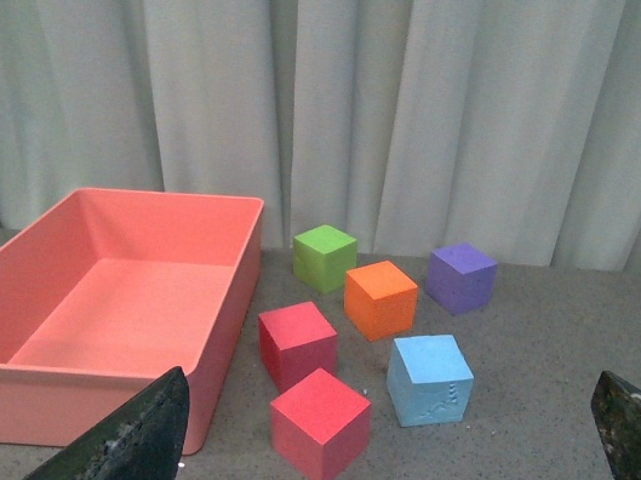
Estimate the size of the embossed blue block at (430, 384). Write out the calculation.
Physical size ≈ 8.0 cm
Opposite edges: (425, 336), (434, 422)
Size in the image = √((434 - 425)² + (422 - 336)²) = 86 px
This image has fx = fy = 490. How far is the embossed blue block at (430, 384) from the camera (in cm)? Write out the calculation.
Distance from the camera = focal length × physical size / size in the image = 490 × 8.0 / 86 = 45.6 cm
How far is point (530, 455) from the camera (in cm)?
43.0
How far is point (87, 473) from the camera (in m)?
0.068
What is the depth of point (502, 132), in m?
0.619
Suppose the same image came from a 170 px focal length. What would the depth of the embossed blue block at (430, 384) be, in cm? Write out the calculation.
Distance from the camera = focal length × physical size / size in the image = 170 × 8.0 / 86 = 15.8 cm
